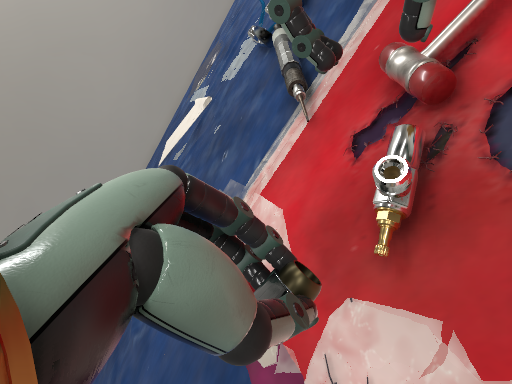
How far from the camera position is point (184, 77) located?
3.858 ft

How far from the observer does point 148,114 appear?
3.775 ft

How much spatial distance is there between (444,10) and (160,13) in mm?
1093

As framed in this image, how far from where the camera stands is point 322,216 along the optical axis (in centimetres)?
24.9

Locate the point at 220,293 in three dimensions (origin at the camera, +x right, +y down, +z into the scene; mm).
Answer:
(-9, 25, 81)

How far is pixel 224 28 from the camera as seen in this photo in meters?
1.076

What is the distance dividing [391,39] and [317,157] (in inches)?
4.58

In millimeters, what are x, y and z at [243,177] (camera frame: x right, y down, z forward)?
(-16, -19, 417)

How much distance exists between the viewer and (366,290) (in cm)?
18.8

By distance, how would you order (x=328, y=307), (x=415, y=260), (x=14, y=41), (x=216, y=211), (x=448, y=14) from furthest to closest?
(x=14, y=41)
(x=448, y=14)
(x=328, y=307)
(x=415, y=260)
(x=216, y=211)

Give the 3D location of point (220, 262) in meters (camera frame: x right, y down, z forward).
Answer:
(-0.009, 0.018, 0.084)

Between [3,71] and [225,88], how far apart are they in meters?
0.747

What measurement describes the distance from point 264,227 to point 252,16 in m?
0.775

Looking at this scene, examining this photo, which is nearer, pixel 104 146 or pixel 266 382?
pixel 266 382

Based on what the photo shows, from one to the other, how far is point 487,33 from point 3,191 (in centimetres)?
125.1

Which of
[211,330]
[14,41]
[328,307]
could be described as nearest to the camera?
[211,330]

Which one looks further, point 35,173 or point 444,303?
point 35,173

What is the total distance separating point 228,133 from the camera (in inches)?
21.58

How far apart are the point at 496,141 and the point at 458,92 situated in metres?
0.045

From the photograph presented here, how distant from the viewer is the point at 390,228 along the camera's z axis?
0.179 metres

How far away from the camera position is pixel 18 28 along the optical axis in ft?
3.160

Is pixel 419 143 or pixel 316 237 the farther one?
pixel 316 237

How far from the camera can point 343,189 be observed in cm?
24.3
